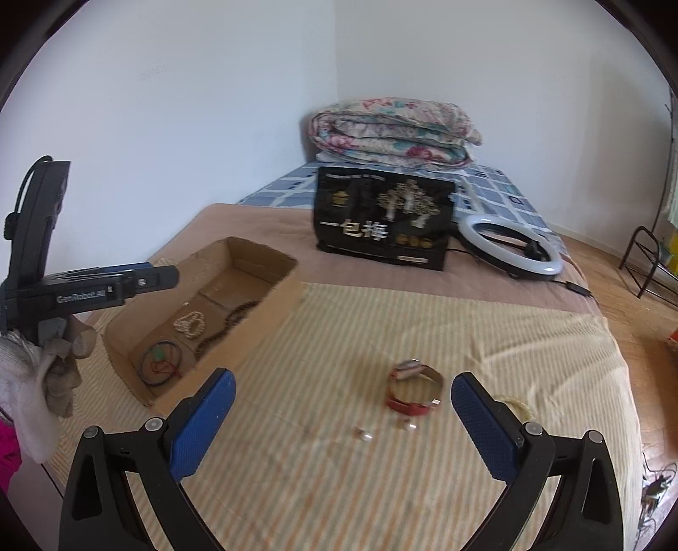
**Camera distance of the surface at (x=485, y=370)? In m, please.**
0.263 metres

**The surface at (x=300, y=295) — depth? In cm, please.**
35.9 centimetres

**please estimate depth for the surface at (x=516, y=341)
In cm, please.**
28.9 centimetres

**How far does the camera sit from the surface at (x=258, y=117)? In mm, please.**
728 millimetres

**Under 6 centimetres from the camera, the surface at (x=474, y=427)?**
No

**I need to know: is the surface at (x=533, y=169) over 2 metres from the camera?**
No

